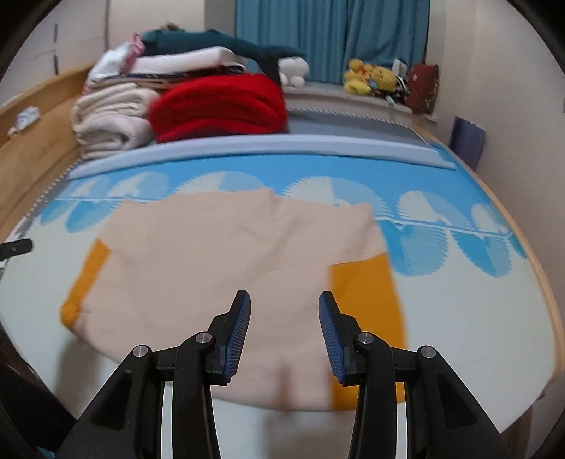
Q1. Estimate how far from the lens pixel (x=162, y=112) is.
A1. 690 mm.

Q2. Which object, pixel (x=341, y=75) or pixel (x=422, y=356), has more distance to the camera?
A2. Pixel (x=341, y=75).

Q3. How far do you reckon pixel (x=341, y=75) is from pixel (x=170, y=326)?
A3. 2013 mm.

